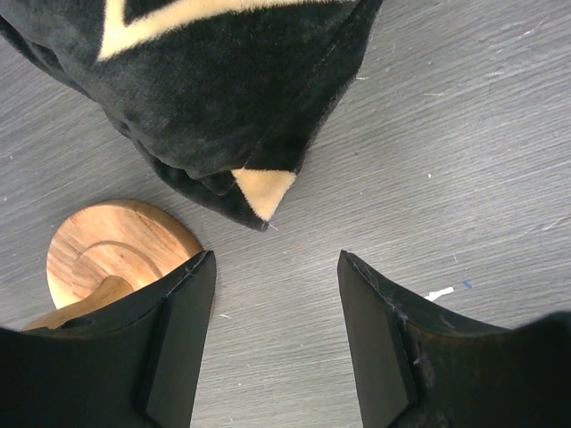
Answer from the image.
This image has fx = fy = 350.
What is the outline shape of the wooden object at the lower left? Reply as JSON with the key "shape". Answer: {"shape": "round"}
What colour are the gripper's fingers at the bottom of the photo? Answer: The gripper's fingers are black.
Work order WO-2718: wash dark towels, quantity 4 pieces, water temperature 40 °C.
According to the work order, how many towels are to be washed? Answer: The work order calls for 4 pieces to be washed.
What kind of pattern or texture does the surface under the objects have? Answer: The surface has a streaky, wood-grain look.
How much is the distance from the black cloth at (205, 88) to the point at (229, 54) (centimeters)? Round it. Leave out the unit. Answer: 2
